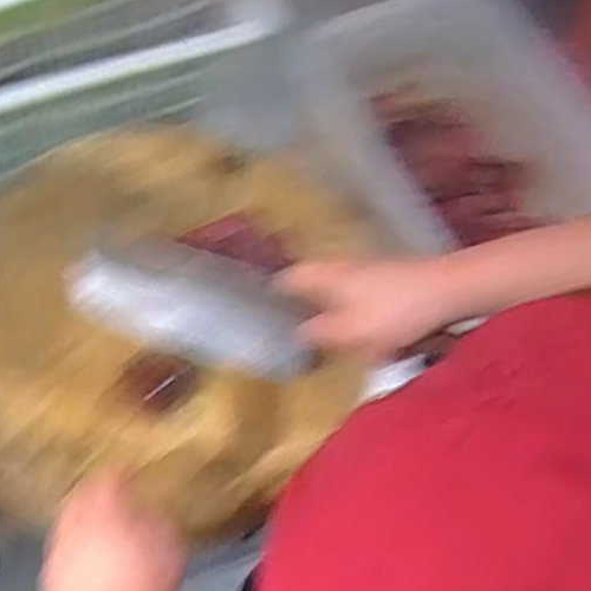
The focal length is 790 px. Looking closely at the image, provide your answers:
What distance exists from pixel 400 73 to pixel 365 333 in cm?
46.8

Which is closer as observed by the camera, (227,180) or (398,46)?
(227,180)

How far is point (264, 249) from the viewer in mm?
750

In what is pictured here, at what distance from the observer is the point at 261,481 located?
2.122 ft

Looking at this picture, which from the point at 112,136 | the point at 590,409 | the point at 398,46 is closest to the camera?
the point at 590,409

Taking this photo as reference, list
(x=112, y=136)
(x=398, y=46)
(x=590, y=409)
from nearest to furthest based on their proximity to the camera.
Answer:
1. (x=590, y=409)
2. (x=112, y=136)
3. (x=398, y=46)

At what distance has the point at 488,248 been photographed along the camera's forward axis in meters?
0.567

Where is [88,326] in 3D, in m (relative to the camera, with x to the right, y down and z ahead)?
(-0.191, 0.028, 0.701)

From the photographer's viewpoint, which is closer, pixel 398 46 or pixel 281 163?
pixel 281 163

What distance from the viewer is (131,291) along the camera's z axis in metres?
0.680

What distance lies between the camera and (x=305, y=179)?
32.29 inches

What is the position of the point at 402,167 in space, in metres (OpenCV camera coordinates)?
(0.105, -0.132, 0.899)

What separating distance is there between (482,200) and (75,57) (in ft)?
1.527

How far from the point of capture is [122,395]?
0.669 meters

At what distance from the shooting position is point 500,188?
95.5cm

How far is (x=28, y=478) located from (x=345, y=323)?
0.293 meters

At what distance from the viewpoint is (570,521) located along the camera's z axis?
0.917 ft

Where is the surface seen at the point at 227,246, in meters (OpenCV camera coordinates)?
(-0.066, -0.044, 0.741)

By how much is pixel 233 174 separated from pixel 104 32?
0.600 feet

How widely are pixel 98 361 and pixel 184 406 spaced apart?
8.8 cm

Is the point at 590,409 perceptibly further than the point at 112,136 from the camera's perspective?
No

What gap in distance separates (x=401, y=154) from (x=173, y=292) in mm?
360

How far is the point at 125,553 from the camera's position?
1.649ft
